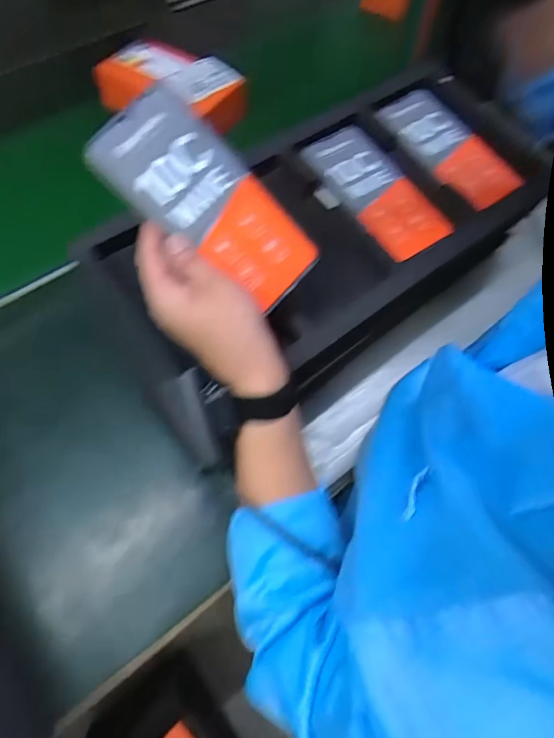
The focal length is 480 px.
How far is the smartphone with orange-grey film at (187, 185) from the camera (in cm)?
35.6
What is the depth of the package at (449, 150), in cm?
53.0
